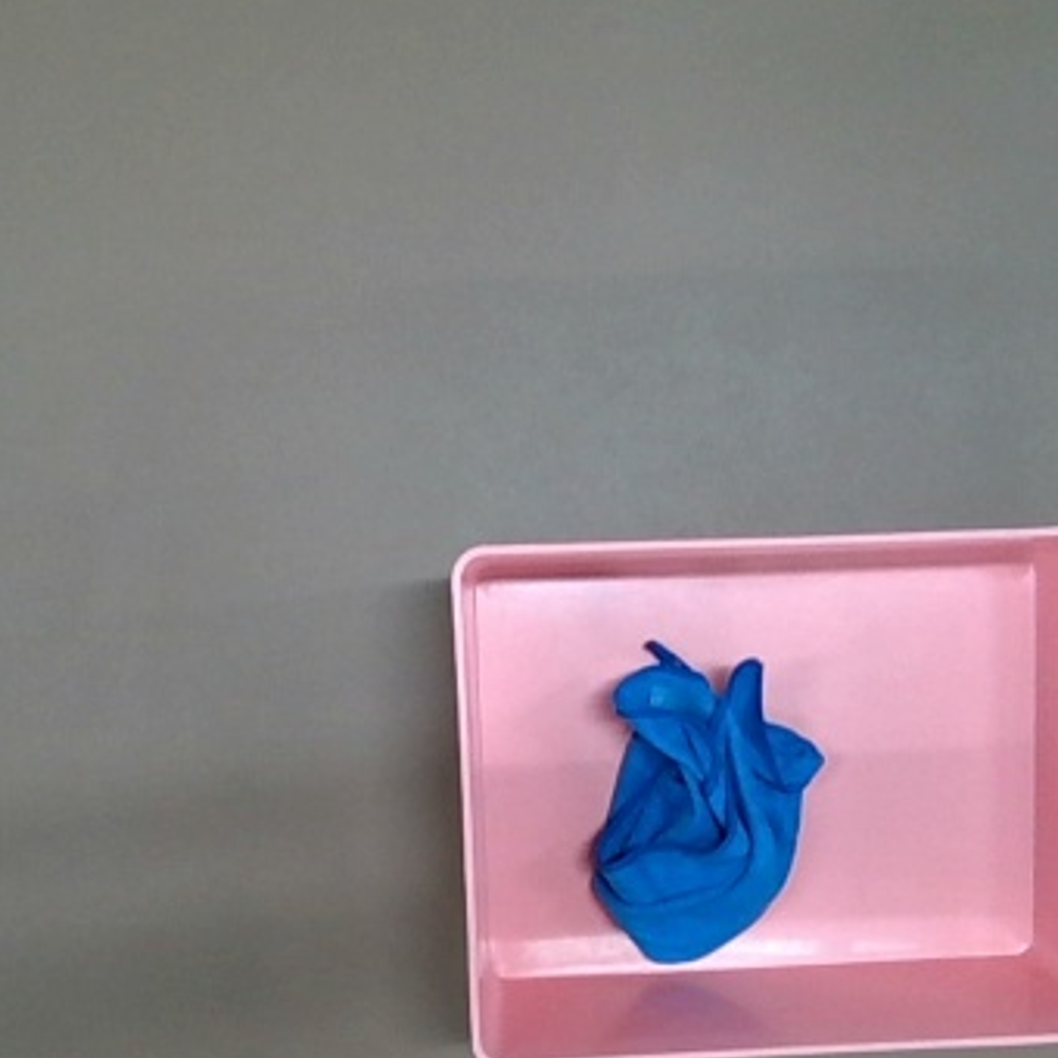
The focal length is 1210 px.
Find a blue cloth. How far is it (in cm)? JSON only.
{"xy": [692, 857], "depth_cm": 61.1}
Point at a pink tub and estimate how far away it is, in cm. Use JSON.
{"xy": [969, 673], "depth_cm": 64.2}
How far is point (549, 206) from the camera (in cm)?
61.3
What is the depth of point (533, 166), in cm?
61.1
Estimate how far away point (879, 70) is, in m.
0.610
